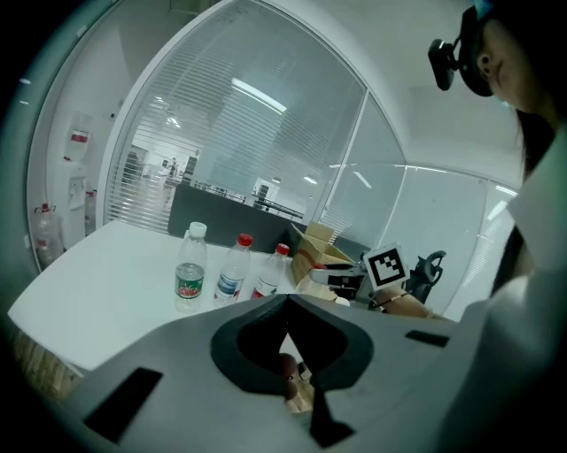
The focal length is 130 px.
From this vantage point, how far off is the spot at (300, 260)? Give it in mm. Around 646 mm.
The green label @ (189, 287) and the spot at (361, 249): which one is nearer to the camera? the green label @ (189, 287)
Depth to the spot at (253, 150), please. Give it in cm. Approximately 63.7 cm.
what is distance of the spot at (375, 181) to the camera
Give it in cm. 117.5 cm, roughly.
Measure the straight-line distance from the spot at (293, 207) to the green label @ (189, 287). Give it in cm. Looks like 73.0 cm.
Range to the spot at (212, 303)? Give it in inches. The camera is 12.7 in from the spot at (212, 303).
